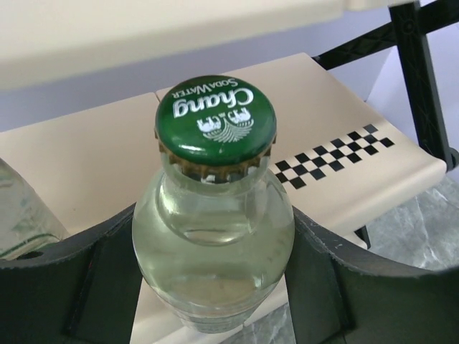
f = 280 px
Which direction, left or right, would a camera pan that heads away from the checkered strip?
left
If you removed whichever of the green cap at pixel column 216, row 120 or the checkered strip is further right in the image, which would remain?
the green cap
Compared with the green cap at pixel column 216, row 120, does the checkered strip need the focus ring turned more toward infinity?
yes
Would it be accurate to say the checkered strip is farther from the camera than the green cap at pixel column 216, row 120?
yes
